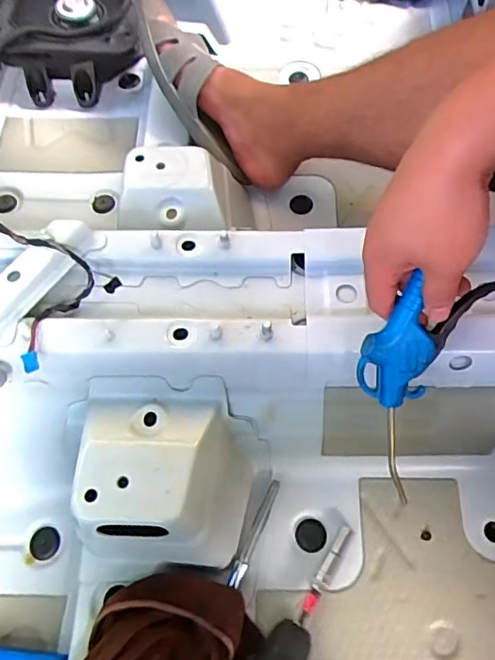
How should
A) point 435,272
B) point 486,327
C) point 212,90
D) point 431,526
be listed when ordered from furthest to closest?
point 212,90 > point 431,526 > point 486,327 > point 435,272

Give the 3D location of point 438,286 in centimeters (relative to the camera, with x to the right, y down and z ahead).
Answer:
(13.2, -3.0, 35.7)

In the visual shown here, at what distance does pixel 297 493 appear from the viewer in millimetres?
542

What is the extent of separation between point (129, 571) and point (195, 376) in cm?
18.9

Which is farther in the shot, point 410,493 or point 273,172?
point 273,172

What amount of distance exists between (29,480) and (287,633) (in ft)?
0.960

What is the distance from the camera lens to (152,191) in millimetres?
572

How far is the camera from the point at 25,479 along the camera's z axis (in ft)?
1.828

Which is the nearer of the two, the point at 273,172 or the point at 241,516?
the point at 241,516

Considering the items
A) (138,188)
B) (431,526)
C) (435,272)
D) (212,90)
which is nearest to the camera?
(435,272)

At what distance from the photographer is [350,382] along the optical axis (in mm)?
478

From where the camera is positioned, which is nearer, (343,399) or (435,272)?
(435,272)

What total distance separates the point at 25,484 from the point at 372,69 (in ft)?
1.785

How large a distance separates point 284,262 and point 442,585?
1.113ft

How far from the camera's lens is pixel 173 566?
50.3 centimetres

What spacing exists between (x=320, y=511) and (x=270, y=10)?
78.7 cm

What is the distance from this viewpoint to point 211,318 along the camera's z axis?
48.3 cm

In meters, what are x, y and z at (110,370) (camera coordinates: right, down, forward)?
(-0.122, 0.035, 0.478)

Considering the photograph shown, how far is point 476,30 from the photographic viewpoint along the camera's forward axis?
1.340 ft

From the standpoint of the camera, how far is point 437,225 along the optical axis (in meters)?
0.323

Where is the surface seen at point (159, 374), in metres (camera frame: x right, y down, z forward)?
(-0.079, 0.040, 0.481)

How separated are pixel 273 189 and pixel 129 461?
0.399 m

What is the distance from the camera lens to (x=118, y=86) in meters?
0.807
